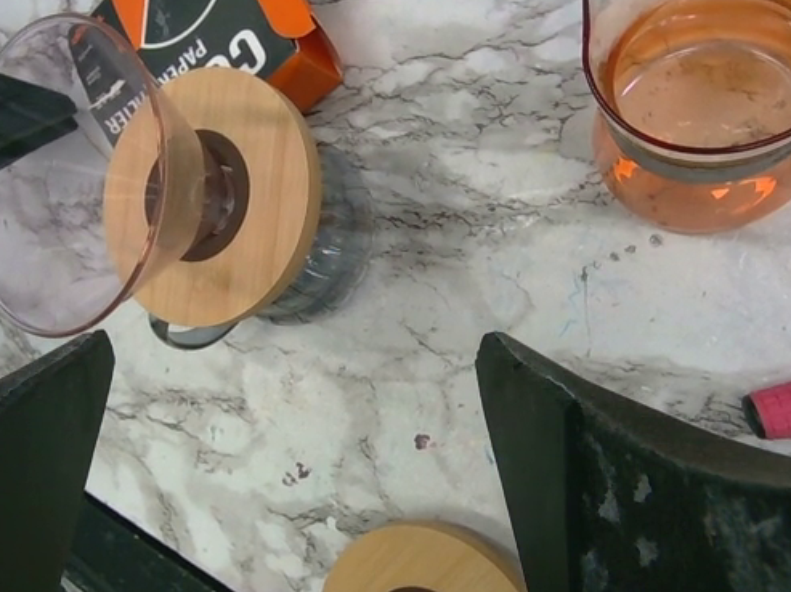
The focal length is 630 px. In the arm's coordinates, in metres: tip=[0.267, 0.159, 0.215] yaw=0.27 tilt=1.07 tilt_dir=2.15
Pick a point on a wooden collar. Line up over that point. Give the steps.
Wooden collar: at (223, 190)
Spot straight below the gripper: (501, 341)
Error right in the image ~ -0.090 m
Error up in the image ~ 0.068 m
Image right, in the arm's axes = (cos(yaw), sin(yaw)) = (cos(0.27), sin(0.27)) = (0.964, 0.267)
Image up, in the arm's axes = (-sin(yaw), cos(yaw)) = (-0.267, 0.964)
Move = error right * image right + error up * image up = -0.090 * (0.964, 0.267) + 0.068 * (-0.267, 0.964) = (-0.105, 0.042) m
Target = tip + move = (0.267, 0.159) + (-0.105, 0.042) = (0.162, 0.201) m
Length of the move = sqrt((-0.105)**2 + 0.042**2) = 0.113 m
Lined up before the move (within 0.02 m)? 0.113 >= 0.02, so no
